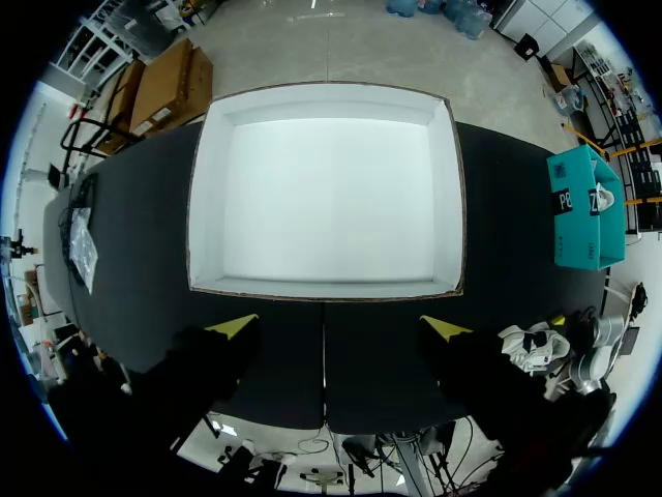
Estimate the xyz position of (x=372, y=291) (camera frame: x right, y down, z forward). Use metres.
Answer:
(0.050, 0.065, 0.290)

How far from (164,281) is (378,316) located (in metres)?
0.444

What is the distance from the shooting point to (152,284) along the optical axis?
1.181 ft

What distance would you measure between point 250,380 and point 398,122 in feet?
1.916

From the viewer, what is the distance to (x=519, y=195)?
348 millimetres

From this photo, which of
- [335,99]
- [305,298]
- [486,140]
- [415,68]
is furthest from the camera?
[415,68]

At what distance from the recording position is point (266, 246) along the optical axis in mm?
353

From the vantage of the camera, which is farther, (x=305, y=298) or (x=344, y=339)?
(x=344, y=339)

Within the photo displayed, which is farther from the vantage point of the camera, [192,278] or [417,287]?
[417,287]

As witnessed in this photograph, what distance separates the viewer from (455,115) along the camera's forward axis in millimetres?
1079

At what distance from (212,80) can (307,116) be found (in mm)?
1521

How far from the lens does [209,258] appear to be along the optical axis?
0.999 feet

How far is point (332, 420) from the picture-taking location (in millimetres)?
363

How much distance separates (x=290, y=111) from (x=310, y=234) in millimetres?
220

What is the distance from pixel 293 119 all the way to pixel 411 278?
1.154 ft

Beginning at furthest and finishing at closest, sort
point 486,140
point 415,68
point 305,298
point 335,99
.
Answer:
1. point 415,68
2. point 486,140
3. point 335,99
4. point 305,298

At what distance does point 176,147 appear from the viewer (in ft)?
1.161

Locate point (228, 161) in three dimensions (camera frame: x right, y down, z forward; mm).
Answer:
(-201, -153, 349)

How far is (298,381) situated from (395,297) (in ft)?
0.898

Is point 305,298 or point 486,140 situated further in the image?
point 486,140

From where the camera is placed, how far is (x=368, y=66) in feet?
3.557

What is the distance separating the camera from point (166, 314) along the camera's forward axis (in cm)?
36.1

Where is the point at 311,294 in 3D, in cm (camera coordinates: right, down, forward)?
(-3.0, 6.3, 26.2)
